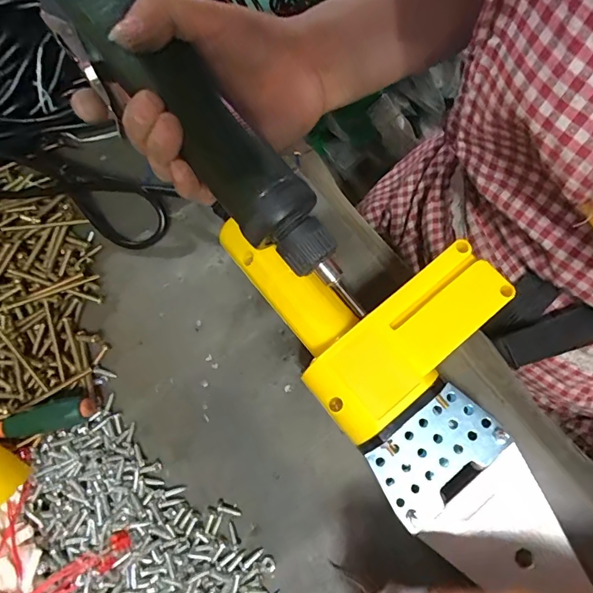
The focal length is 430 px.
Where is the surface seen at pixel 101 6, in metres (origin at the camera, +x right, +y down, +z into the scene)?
(-0.093, -0.140, 0.217)

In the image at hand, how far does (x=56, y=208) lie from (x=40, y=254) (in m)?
0.039

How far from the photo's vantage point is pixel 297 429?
0.256 m

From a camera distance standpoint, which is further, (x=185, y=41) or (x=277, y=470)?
(x=277, y=470)

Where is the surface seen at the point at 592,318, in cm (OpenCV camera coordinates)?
(19.0, 1.4, 26.1)

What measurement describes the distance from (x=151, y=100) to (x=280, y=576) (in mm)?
251

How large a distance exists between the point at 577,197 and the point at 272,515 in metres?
0.233

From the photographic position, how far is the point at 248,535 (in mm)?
241

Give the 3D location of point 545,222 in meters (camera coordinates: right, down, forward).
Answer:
(0.151, -0.045, 0.251)

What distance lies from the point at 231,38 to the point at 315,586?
0.292m

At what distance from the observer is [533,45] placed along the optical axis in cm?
18.6

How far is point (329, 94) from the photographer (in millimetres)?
254

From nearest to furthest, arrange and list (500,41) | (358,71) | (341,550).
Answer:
1. (500,41)
2. (341,550)
3. (358,71)

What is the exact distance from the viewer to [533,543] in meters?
0.203

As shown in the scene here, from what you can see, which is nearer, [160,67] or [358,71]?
[160,67]

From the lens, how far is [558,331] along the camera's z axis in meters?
0.273

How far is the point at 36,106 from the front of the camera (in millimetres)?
344

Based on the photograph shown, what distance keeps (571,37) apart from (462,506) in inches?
8.64

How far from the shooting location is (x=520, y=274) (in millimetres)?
293

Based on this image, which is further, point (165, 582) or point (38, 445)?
point (38, 445)

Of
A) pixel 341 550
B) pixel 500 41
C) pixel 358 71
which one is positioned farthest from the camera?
pixel 358 71

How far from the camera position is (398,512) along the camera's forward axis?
8.33 inches

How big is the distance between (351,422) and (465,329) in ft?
0.245
